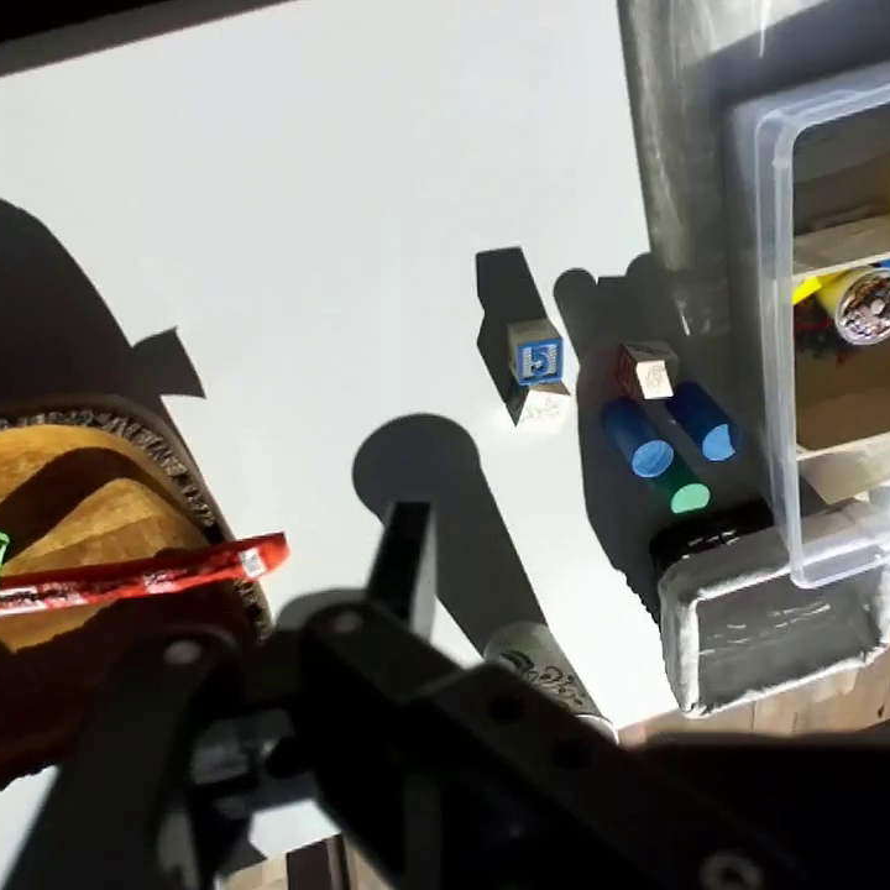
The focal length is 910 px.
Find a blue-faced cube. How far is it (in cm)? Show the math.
Location: (534, 338)
Opposite edges: (531, 322), (541, 384)
Size in pixels = √((541 - 531)² + (384 - 322)²) = 63 px
Real size ≈ 3.9 cm
Distance from the camera = focal length × real size / size in pixels = 910 × 3.9 / 63 = 56.3 cm
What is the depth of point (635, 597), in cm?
74.5
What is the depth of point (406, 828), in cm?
9.9
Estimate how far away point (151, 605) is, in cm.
60.3
